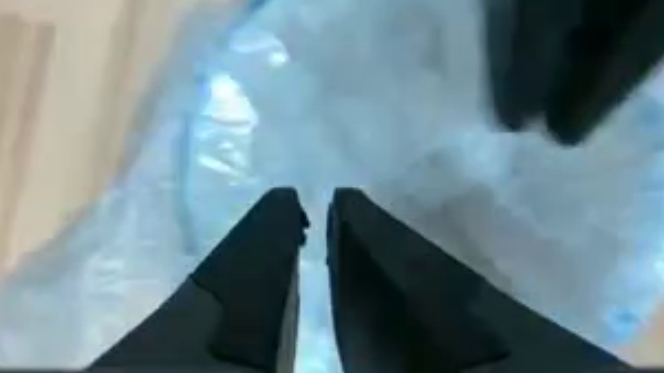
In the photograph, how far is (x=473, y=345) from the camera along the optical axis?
0.07 m

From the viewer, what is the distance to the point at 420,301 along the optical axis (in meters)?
0.07

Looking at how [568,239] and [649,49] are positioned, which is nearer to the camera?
[649,49]

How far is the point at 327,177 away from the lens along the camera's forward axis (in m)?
0.22

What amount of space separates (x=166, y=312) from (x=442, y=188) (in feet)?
0.53

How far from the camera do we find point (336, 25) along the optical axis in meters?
0.22

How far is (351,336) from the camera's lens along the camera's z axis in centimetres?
9.3

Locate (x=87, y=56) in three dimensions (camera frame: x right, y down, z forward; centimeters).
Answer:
(-7.6, -4.0, 21.4)

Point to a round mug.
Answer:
(309, 118)

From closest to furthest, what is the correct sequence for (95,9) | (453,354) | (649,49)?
(453,354) < (649,49) < (95,9)

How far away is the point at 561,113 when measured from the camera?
0.359 ft

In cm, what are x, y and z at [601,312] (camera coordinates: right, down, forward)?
(7.8, 3.6, 22.4)

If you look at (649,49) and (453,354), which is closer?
(453,354)

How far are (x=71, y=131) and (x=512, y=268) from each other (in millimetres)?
141

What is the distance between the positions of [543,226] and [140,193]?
0.402ft

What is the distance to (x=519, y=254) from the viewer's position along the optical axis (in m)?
0.22

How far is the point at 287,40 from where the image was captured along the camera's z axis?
216 millimetres

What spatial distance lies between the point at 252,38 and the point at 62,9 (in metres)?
0.06
